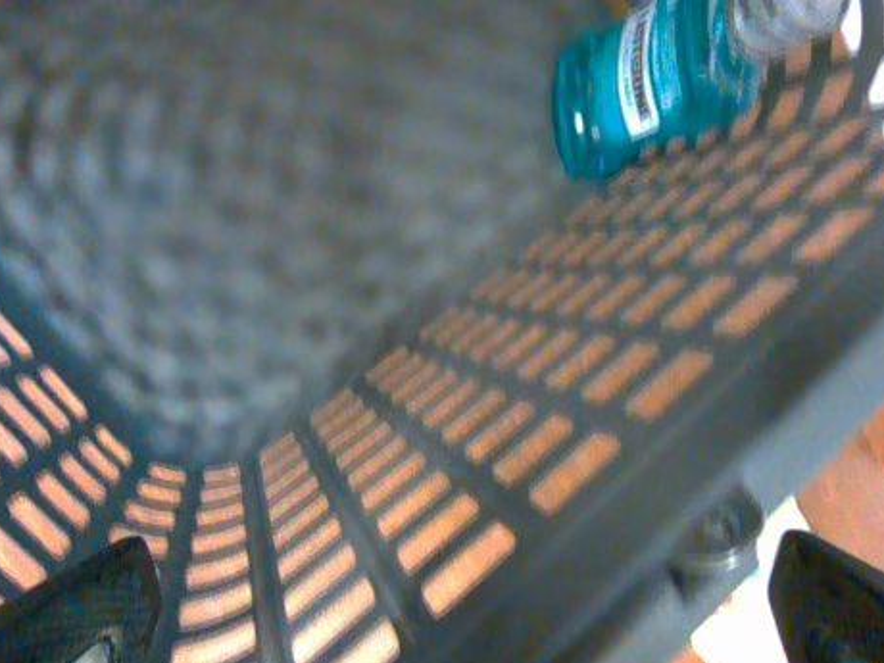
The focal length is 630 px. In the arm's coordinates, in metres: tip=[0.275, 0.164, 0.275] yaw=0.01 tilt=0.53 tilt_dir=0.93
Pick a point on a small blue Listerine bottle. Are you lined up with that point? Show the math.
Small blue Listerine bottle: pixel (656, 83)
Where the gripper would land: (305, 388)
Offset right in the picture ≈ 0.146 m
Offset up in the picture ≈ 0.147 m
Picture right, in the arm's axes = (cos(yaw), sin(yaw)) = (cos(0.01), sin(0.01)) = (1.000, 0.010)
Picture up, in the arm's axes = (-sin(yaw), cos(yaw)) = (-0.010, 1.000)
Move = offset right × picture right + offset up × picture up = 0.146 × (1.000, 0.010) + 0.147 × (-0.010, 1.000) = (0.145, 0.148) m
New position = tip + move = (0.275, 0.164) + (0.145, 0.148) = (0.420, 0.312) m
Distance to move = √(0.145² + 0.148²) = 0.207 m
Lined up (within 0.02 m)? 0.207 ≥ 0.02, so no
